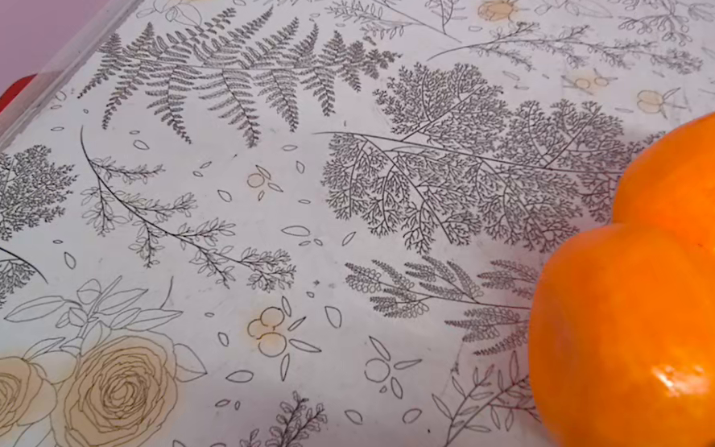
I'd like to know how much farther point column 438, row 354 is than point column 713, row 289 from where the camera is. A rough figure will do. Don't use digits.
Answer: five centimetres
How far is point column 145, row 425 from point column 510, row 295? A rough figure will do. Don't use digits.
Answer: thirteen centimetres
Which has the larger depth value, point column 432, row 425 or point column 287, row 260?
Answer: point column 287, row 260
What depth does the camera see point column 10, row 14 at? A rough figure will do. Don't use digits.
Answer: thirty-one centimetres
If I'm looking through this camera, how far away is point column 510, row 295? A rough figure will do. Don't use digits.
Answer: nineteen centimetres
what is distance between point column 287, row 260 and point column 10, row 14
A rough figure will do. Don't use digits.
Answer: twenty-four centimetres
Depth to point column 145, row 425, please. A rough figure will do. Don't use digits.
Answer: seventeen centimetres
